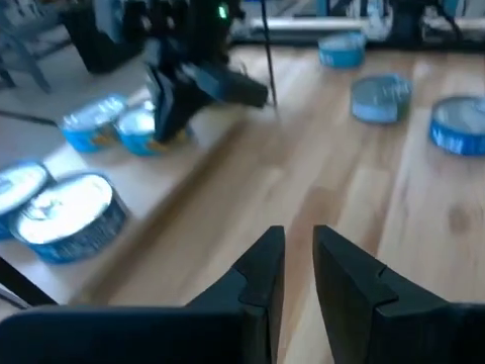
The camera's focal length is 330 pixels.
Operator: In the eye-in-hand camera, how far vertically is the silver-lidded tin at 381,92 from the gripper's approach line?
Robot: 0.9 in up
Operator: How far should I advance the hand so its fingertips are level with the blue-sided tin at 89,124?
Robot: 11.7 in
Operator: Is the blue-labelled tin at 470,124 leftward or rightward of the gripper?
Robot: Right
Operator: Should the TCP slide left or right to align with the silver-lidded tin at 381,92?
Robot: Right
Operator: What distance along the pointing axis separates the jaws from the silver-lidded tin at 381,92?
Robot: 14.4 in
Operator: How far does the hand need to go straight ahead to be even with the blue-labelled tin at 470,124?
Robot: 10.8 in
